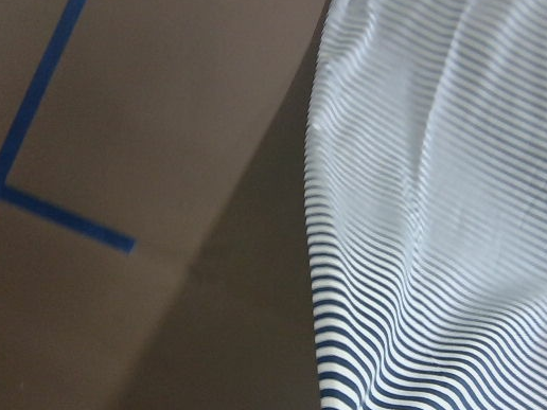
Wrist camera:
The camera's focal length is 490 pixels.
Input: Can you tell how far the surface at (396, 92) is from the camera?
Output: 327 millimetres
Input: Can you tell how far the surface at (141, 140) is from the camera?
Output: 319 millimetres
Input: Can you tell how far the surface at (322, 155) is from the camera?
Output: 314 millimetres
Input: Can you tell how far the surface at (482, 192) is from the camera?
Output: 325 millimetres
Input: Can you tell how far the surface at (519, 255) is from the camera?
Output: 325 millimetres
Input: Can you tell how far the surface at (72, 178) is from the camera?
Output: 316 millimetres
